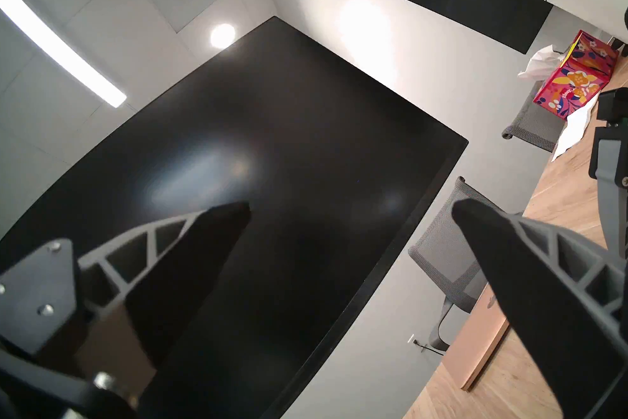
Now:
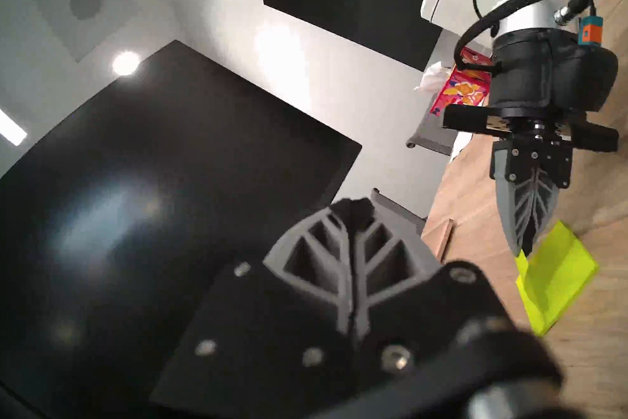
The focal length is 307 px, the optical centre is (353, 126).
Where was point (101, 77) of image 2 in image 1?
[201, 48]
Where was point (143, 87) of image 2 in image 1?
[243, 60]
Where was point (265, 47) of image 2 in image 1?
[354, 23]
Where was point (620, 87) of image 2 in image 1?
out of view
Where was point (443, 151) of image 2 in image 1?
[544, 146]
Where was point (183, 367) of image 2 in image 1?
on the gripper
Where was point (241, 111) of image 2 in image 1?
[338, 91]
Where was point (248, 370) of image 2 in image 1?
on the gripper
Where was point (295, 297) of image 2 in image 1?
on the gripper
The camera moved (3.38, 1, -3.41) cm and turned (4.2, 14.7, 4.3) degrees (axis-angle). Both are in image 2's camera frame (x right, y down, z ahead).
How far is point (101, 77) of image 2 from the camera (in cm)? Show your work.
Same point in image 1: (201, 48)
Lens distortion: too large to triangulate
Depth by eye ~ 200.0 cm
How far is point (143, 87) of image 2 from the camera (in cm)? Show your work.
Same point in image 1: (243, 60)
Lens distortion: too large to triangulate
Depth by eye ~ 41.6 cm
